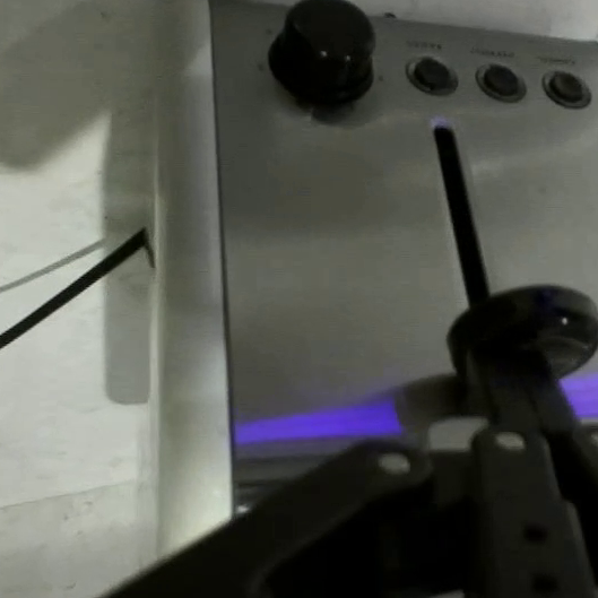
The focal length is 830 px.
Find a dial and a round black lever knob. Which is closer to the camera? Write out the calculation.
Dial: pixel (325, 46), depth ≈ 21.7 cm
Round black lever knob: pixel (571, 321), depth ≈ 16.1 cm
Comparison: 16.1 < 21.7
Closer: round black lever knob
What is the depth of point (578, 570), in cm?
9.1
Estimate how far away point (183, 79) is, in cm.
23.3
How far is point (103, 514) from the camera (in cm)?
65.1
